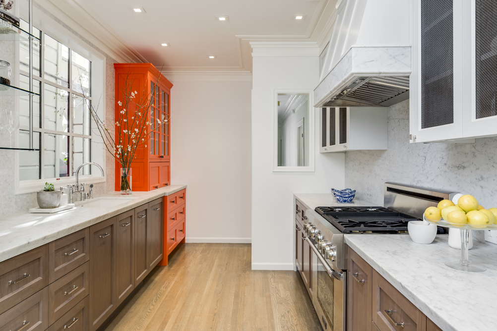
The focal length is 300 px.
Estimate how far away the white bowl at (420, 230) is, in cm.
141.9
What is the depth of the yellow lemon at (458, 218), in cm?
106.4
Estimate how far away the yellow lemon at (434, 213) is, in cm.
123.1
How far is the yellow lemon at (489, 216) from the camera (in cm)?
104.8
